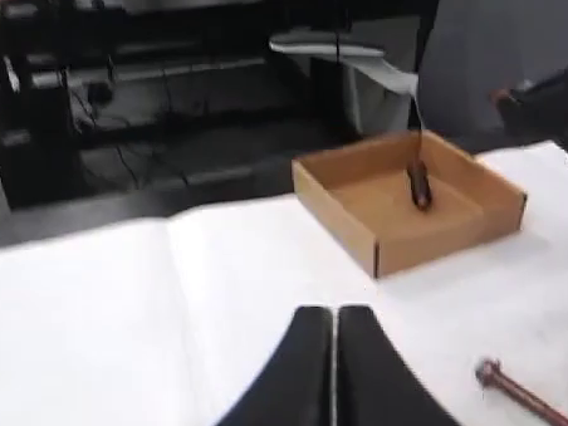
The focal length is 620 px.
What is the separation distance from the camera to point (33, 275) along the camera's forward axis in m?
0.511

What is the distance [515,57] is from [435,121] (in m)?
0.259

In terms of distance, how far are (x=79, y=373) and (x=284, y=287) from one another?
0.154 metres

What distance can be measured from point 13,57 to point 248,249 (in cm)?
92.8

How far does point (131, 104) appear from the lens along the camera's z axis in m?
2.694

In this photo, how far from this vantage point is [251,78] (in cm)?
278.3

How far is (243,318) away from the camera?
455mm

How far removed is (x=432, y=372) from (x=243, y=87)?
239.6cm

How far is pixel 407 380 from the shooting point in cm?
8.8

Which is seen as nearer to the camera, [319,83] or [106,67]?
[319,83]

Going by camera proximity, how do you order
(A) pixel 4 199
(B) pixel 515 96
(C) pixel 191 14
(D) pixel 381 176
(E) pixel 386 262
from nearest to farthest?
1. (B) pixel 515 96
2. (E) pixel 386 262
3. (D) pixel 381 176
4. (C) pixel 191 14
5. (A) pixel 4 199

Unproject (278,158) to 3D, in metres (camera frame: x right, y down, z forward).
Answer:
(-0.019, -0.183, 2.095)

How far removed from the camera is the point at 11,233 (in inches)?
22.43

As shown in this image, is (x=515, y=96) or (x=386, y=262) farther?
(x=386, y=262)

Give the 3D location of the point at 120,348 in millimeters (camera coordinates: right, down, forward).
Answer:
(-110, 92, 436)

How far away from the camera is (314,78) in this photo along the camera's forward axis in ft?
8.053

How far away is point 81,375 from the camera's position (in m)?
0.416

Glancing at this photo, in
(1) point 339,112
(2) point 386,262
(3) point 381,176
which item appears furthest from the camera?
(1) point 339,112

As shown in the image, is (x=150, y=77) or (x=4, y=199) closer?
(x=4, y=199)

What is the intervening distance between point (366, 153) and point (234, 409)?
1.779ft

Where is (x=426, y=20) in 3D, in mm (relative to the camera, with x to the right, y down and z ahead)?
(334, -451, 1421)

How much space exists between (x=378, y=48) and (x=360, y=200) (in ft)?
2.728

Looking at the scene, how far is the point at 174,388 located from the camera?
1.318 feet
